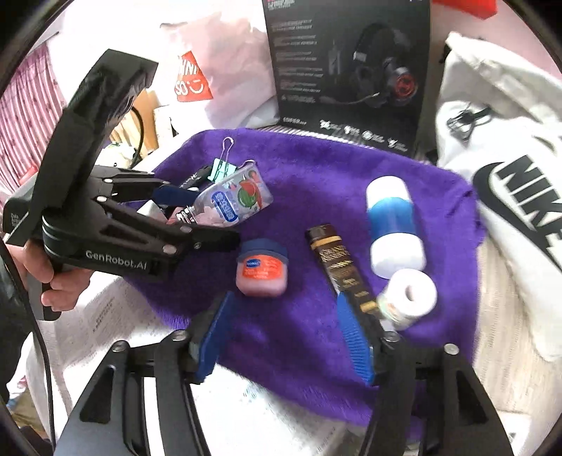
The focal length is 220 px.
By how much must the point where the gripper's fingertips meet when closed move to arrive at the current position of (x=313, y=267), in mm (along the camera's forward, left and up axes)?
(24, -19, 16)

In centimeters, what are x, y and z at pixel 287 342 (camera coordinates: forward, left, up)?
(12.3, -0.1, -6.4)

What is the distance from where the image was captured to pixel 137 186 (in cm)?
14.8

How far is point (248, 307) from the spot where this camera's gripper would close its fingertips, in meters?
0.030

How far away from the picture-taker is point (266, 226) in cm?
18.2

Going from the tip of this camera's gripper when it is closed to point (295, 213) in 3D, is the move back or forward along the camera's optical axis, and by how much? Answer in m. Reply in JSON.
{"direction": "forward", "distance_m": 0.059}

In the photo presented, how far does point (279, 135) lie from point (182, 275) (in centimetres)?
17.7

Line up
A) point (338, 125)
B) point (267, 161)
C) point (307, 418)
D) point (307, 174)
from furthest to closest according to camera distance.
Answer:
point (338, 125) > point (267, 161) > point (307, 174) > point (307, 418)

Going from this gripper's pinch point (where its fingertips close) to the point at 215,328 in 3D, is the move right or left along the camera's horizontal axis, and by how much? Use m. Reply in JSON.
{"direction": "left", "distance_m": 0.031}

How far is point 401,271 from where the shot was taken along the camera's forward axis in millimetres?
110

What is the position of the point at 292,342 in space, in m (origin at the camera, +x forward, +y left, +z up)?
(0.122, -0.004, -0.063)

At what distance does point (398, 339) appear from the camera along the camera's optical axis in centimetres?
7.0

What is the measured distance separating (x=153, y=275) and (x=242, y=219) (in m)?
0.095

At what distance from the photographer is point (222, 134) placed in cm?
25.4

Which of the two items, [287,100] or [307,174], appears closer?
[307,174]

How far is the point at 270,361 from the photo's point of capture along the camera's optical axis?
4.52 inches

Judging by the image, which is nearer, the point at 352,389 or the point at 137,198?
the point at 352,389

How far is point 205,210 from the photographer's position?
6.37 inches

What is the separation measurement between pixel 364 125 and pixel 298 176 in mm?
122

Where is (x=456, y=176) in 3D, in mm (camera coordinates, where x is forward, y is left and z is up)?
(149, -158, 58)

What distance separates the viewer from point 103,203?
94 millimetres

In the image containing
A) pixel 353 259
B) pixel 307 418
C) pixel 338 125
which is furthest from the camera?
pixel 338 125

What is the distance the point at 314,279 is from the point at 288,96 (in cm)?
26.4

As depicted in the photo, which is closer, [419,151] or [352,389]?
[352,389]

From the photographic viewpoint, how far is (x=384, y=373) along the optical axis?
6.0cm

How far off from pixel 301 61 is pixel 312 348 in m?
0.310

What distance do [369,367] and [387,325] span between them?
0.046 meters
